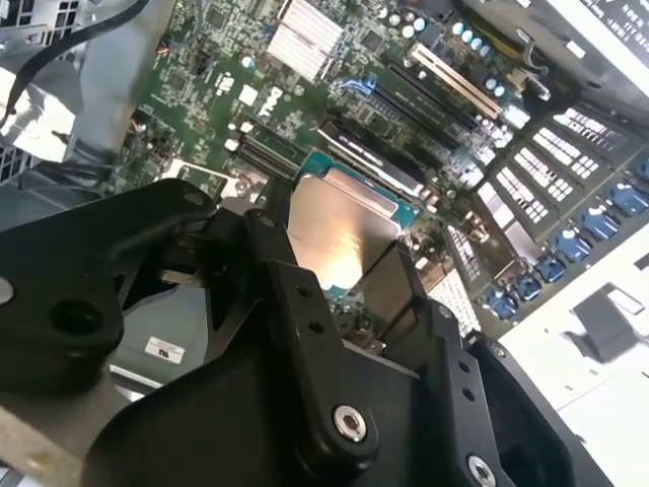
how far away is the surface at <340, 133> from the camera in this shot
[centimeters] 27.4 cm
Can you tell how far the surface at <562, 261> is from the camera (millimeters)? 263 mm
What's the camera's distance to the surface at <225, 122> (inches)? 13.5 in
